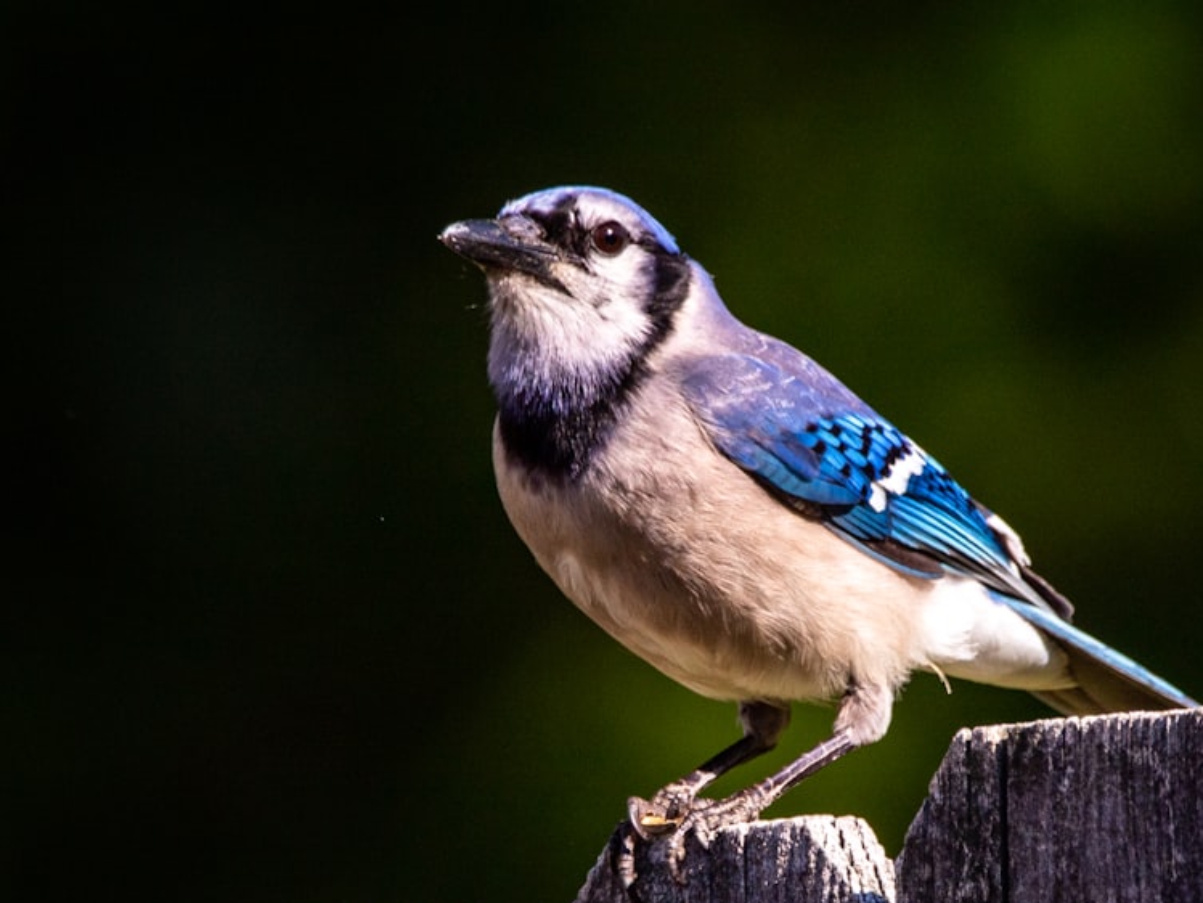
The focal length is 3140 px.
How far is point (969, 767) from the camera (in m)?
0.58
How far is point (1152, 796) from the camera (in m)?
0.56
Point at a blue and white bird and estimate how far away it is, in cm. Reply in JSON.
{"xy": [742, 502], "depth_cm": 84.2}
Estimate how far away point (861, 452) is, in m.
0.90
